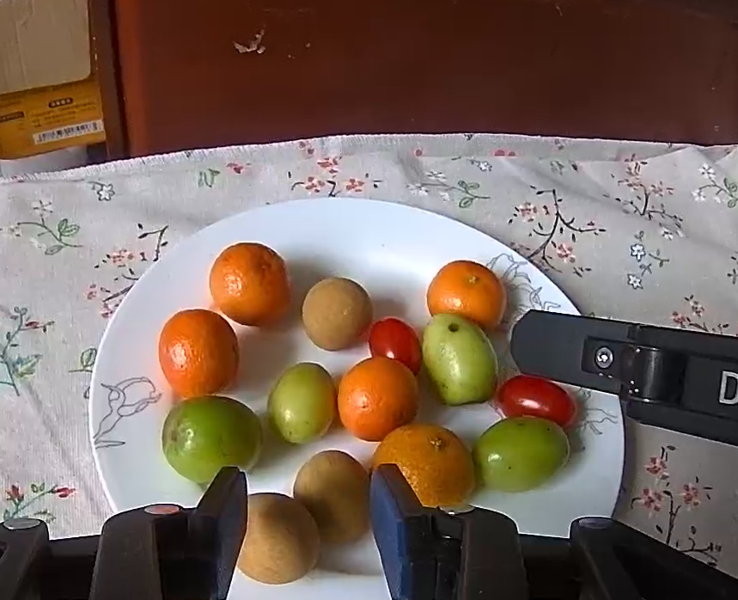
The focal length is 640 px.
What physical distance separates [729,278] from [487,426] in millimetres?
198

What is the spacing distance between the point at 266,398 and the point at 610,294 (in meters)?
0.18

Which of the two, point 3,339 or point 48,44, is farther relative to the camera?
point 48,44

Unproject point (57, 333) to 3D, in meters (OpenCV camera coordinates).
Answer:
(-0.132, 0.013, 0.249)

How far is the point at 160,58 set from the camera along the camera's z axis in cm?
28.1

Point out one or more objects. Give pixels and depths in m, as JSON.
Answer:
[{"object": "dark wooden cabinet", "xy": [440, 34], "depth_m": 0.308}, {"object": "cardboard box", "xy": [9, 70], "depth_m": 0.369}, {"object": "white plate", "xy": [361, 232], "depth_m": 0.300}]

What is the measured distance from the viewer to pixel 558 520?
217 mm

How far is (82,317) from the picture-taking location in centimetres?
25.7

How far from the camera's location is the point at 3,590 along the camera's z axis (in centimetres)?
6.6

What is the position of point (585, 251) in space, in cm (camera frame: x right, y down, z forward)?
(11.6, -2.6, 32.9)

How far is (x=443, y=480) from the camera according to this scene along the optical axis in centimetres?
20.1

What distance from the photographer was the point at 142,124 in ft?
1.00

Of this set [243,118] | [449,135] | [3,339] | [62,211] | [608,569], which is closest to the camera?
[608,569]

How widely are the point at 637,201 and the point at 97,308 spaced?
31.2cm

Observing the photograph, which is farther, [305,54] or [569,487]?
[305,54]

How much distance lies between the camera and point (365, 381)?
22.1 centimetres

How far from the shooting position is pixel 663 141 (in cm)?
40.3

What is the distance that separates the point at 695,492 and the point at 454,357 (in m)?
0.13
